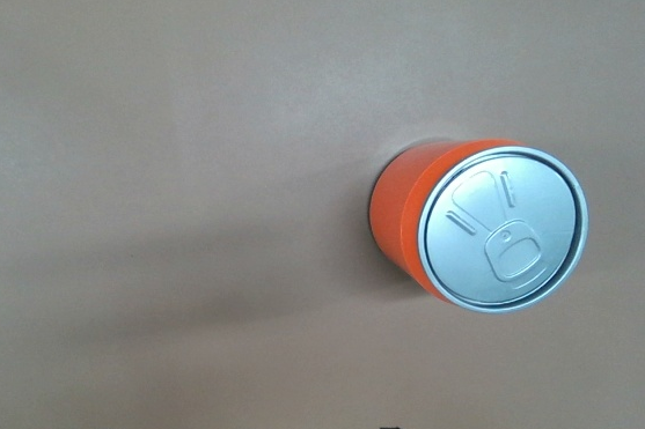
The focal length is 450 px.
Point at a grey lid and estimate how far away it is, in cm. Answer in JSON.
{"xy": [504, 219], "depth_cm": 42.7}
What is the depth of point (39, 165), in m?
0.613
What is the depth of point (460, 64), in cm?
57.5
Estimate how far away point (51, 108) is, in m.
0.593
